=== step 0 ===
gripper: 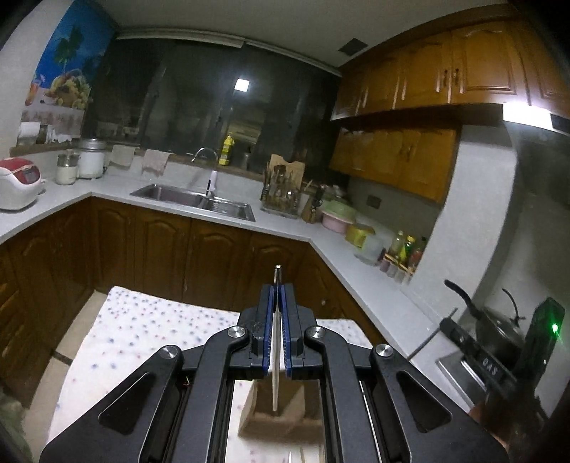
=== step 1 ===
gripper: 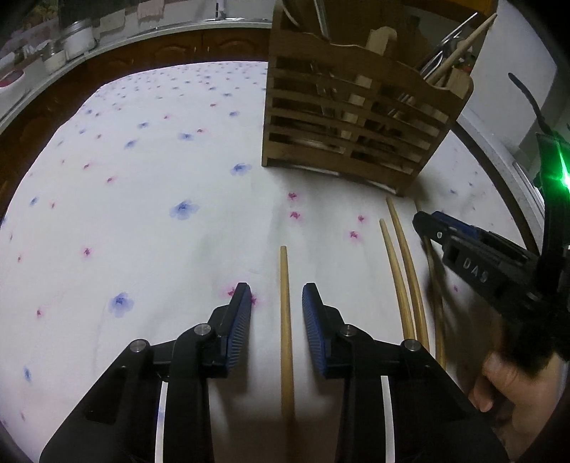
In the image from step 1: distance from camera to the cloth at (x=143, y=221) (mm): 139
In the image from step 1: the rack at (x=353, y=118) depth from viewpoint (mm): 134
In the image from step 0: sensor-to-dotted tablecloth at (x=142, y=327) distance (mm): 417
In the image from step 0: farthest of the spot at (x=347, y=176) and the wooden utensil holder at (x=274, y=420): spot at (x=347, y=176)
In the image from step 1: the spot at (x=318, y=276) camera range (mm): 136
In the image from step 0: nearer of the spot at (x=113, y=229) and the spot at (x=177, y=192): spot at (x=113, y=229)
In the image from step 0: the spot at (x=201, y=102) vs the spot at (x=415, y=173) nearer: spot at (x=415, y=173)
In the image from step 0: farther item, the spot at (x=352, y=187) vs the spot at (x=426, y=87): spot at (x=352, y=187)
